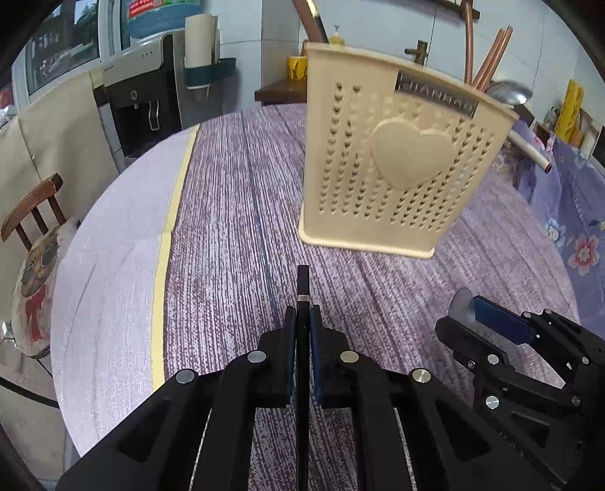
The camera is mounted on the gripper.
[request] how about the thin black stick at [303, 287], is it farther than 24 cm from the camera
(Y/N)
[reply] N.
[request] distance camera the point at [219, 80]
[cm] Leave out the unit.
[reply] 50
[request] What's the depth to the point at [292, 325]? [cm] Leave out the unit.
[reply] 10
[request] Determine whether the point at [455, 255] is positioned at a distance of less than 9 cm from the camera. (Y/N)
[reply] N.
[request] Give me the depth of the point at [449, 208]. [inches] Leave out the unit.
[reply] 6
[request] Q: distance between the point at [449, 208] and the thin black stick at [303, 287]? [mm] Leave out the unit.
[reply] 130
